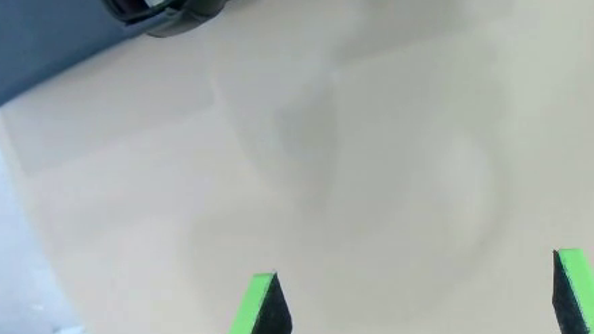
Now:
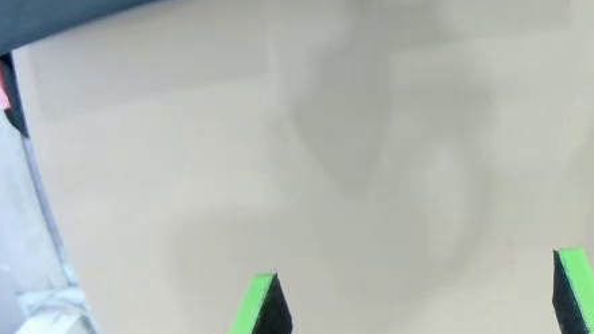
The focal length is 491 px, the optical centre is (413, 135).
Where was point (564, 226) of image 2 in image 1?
[539, 221]
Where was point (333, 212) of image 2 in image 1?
[299, 233]
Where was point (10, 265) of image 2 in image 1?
[42, 305]
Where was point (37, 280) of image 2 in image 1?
[71, 316]
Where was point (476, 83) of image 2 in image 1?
[421, 87]
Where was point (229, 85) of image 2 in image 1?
[181, 122]
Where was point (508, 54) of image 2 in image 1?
[450, 53]
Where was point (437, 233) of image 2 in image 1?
[406, 242]
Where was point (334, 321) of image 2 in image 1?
out of view
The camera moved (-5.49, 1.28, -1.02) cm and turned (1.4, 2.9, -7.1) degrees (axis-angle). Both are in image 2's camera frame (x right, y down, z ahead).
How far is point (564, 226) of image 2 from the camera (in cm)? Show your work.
Same point in image 1: (539, 221)
Lens distortion: too large to triangulate
Depth by eye ~ 39.4 cm
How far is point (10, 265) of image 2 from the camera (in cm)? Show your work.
Same point in image 1: (42, 305)
Lens distortion: too large to triangulate
Depth by eye ~ 133.1 cm
